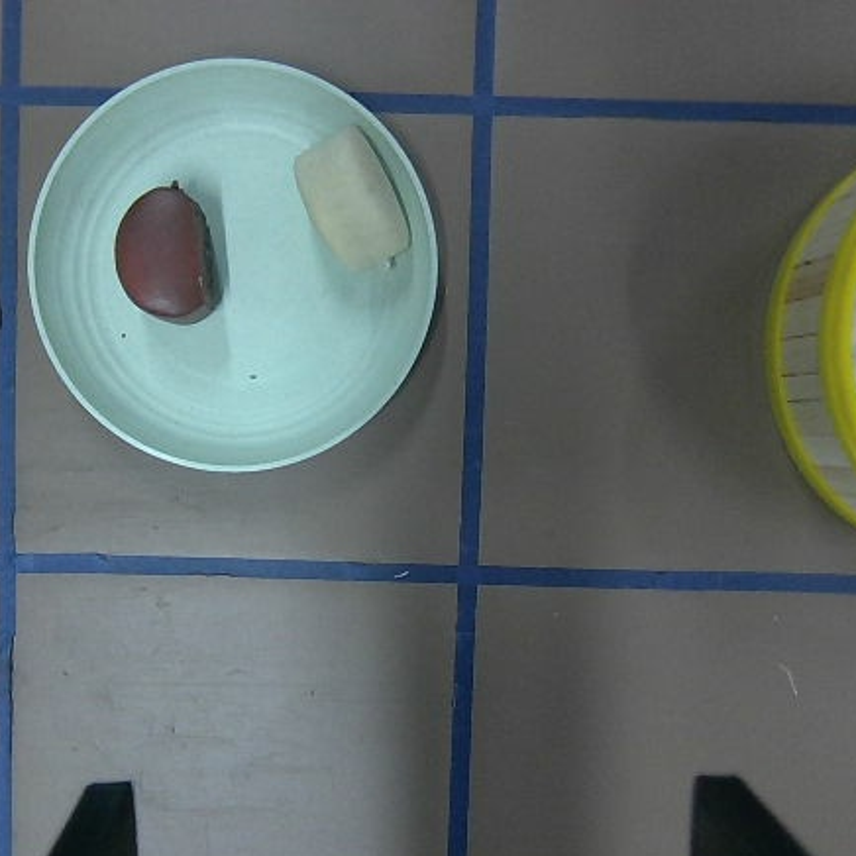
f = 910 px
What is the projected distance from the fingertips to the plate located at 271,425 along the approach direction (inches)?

Roughly 12.3 inches

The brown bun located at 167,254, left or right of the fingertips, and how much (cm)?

9.2 centimetres to the left

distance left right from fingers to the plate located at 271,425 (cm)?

4.6 centimetres to the left

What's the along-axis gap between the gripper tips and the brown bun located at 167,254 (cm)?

Roughly 27.9 centimetres

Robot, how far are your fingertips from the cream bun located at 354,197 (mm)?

Roughly 324 millimetres

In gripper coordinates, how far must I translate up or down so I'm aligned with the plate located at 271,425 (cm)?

5.0 centimetres up

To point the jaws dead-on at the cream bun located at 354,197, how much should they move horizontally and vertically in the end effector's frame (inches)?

0.2 inches to the left and 6.2 inches up

